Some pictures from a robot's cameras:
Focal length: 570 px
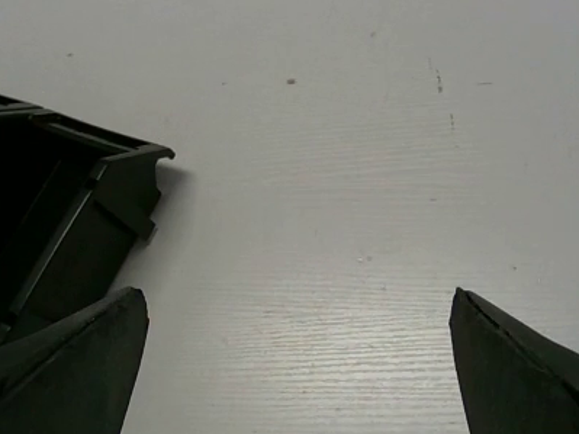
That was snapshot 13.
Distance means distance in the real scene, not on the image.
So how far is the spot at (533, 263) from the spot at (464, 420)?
I get 10.5 cm.
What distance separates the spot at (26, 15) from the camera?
Estimated at 54.6 cm.
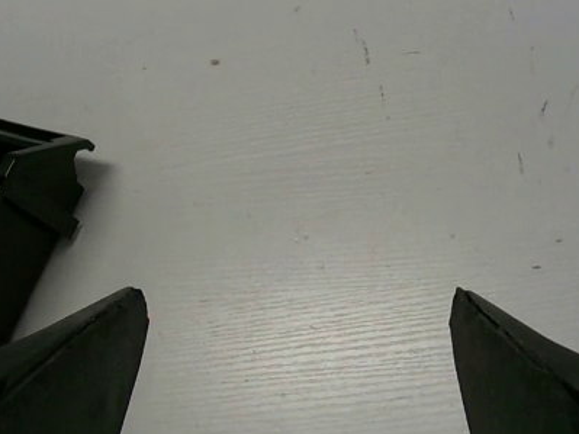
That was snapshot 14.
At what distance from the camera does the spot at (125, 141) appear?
About 41.8 cm from the camera.
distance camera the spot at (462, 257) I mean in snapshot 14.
33.6 cm.
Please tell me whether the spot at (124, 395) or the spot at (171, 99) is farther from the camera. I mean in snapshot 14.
The spot at (171, 99), it's more distant.
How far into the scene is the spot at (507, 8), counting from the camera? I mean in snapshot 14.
40.0 cm from the camera.
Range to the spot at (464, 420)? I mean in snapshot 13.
Roughly 31.5 cm from the viewpoint.
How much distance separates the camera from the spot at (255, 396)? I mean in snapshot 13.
Maybe 35.0 cm.
